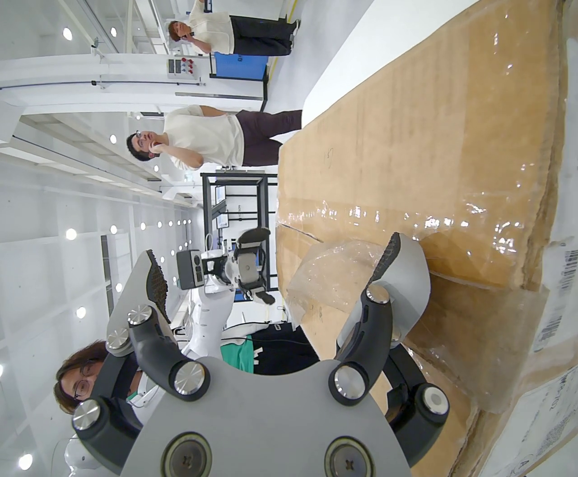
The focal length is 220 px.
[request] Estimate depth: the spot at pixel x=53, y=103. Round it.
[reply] Around 2.9 meters
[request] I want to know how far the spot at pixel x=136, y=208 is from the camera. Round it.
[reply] Around 5.2 meters
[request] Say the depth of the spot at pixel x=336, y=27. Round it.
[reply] Around 1.7 meters
